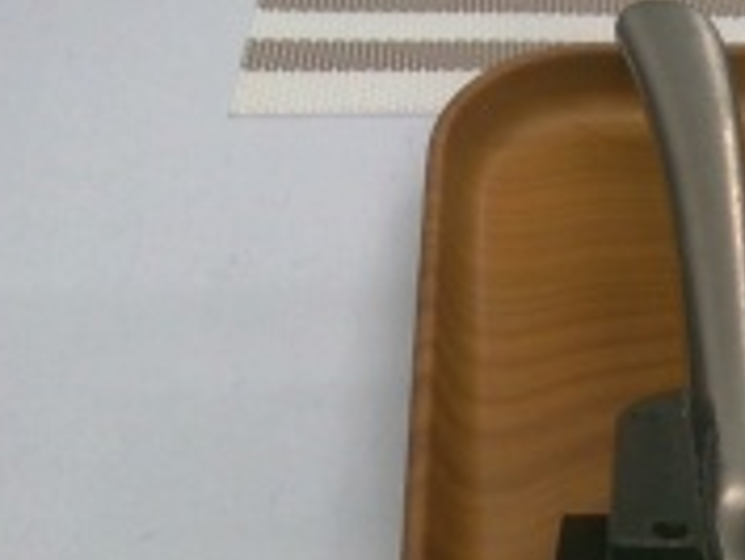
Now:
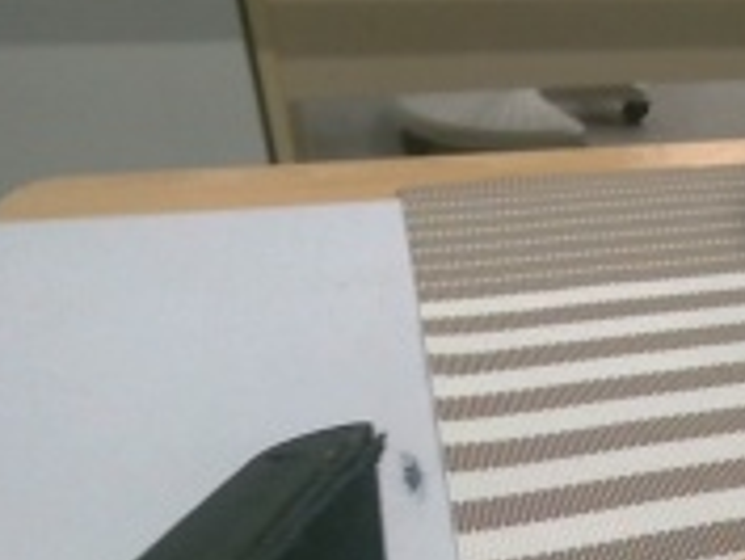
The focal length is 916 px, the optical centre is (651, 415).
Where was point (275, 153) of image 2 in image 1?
out of view
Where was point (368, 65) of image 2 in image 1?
out of view
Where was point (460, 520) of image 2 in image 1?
out of view
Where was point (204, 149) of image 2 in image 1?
out of view
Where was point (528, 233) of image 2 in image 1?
out of view
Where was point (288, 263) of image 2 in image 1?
out of view
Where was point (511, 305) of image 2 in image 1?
out of view
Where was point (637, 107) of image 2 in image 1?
out of view
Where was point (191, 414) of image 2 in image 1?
out of view
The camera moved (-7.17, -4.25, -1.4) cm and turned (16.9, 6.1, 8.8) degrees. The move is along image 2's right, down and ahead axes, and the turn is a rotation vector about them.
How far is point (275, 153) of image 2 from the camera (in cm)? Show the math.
Same point in image 1: out of view, so can't triangulate
Depth by eye ≈ 132.4 cm
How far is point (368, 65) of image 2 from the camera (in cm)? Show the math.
Same point in image 1: out of view, so can't triangulate
Depth by eye ≈ 131.6 cm
